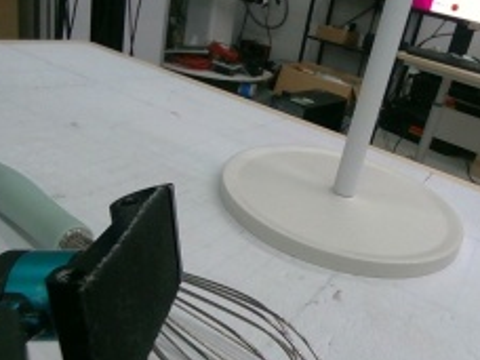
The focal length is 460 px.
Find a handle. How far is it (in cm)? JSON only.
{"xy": [13, 194], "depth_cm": 26.7}
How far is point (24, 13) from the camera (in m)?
2.032
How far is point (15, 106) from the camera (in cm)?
44.5
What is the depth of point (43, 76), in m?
0.541
